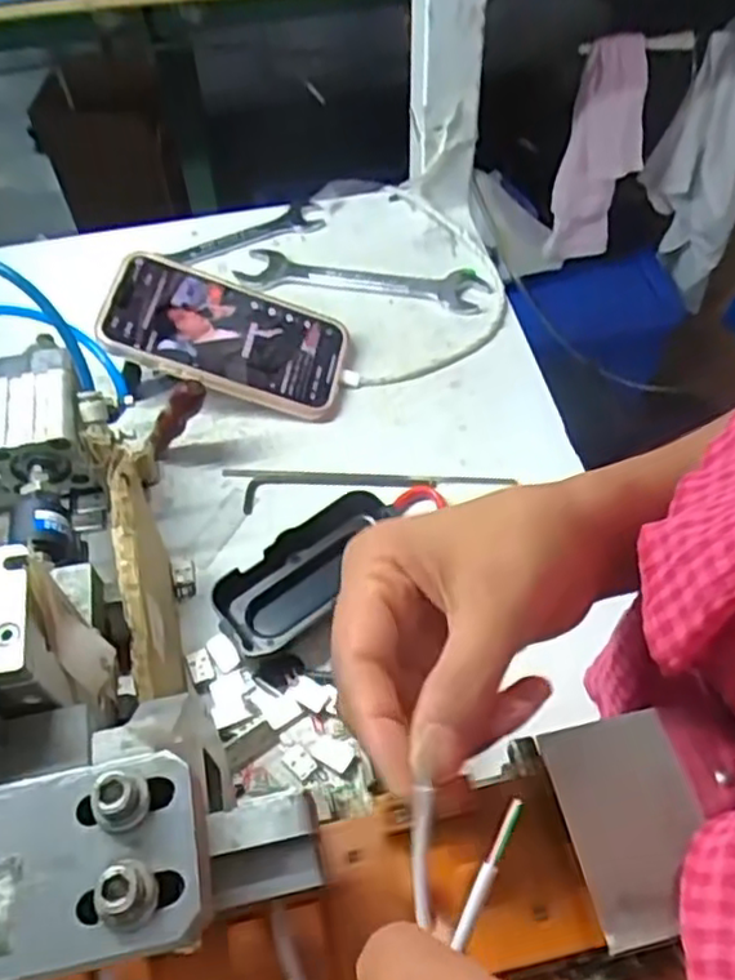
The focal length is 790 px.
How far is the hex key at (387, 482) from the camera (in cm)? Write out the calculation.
Edge pixels: (226, 477), (512, 478)
True size parallel to the image plane ≈ 17.3 cm
Size in the image = √((512 - 226)² + (478 - 477)²) = 286 px
Distance = focal length × true size / size in the image = 790 × 17.3 / 286 = 47.8 cm
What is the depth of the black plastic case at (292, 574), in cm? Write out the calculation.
Edge pixels: (225, 633), (391, 508)
True size parallel to the image plane ≈ 11.4 cm
Size in the image = √((391 - 225)² + (633 - 508)²) = 208 px
Distance = focal length × true size / size in the image = 790 × 11.4 / 208 = 43.3 cm
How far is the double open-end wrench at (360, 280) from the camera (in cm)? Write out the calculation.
Edge pixels: (233, 270), (488, 294)
True size parallel to the image plane ≈ 18.8 cm
Size in the image = √((488 - 233)² + (294 - 270)²) = 256 px
Distance = focal length × true size / size in the image = 790 × 18.8 / 256 = 58.0 cm
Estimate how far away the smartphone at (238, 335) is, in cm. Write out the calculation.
Edge pixels: (106, 298), (340, 383)
True size parallel to the image plane ≈ 15.9 cm
Size in the image = √((340 - 106)² + (383 - 298)²) = 249 px
Distance = focal length × true size / size in the image = 790 × 15.9 / 249 = 50.4 cm
